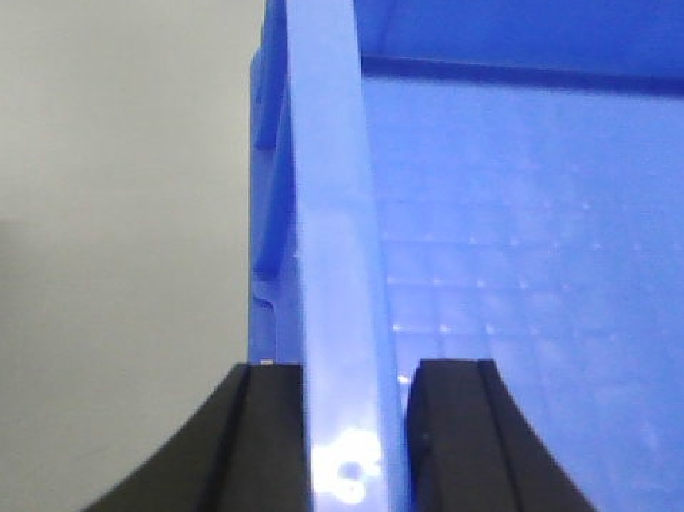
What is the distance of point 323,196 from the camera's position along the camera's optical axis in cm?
10.6

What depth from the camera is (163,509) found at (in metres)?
0.077

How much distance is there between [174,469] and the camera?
8.5 cm

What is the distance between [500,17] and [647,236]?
0.128 meters

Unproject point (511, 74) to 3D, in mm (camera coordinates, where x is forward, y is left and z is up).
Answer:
(363, -89, 95)

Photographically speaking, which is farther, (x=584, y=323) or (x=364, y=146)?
(x=584, y=323)

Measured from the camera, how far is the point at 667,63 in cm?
36.4

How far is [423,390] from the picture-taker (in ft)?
0.348

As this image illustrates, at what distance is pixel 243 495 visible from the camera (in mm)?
89

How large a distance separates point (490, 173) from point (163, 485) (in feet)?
0.971

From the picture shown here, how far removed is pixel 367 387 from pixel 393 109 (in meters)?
0.275

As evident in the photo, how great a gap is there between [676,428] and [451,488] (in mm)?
251

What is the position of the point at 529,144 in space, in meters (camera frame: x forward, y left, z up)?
(0.357, -0.096, 0.057)

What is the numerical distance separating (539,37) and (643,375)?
6.59 inches

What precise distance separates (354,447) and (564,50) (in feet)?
1.004

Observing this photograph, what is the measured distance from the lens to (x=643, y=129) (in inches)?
14.31

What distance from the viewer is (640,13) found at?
1.102 ft

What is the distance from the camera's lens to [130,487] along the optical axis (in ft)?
0.267

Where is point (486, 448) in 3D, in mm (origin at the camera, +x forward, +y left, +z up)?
(94, -19, -25)

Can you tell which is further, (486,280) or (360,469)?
(486,280)

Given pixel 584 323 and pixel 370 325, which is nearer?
pixel 370 325
